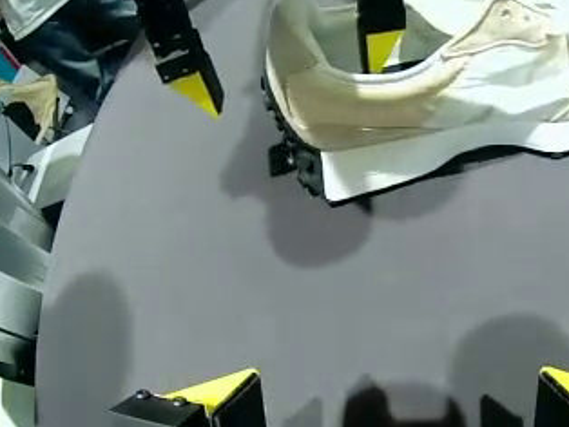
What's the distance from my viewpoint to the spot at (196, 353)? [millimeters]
The depth is 236 millimeters.
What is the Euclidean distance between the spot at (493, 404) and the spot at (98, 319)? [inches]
Close to 11.4 inches.
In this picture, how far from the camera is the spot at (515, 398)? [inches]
It's roughly 6.0 inches from the lens.
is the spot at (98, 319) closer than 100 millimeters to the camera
No
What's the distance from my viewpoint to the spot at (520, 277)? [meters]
About 0.180 meters from the camera.
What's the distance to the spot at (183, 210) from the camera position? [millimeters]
297 millimeters, roughly.
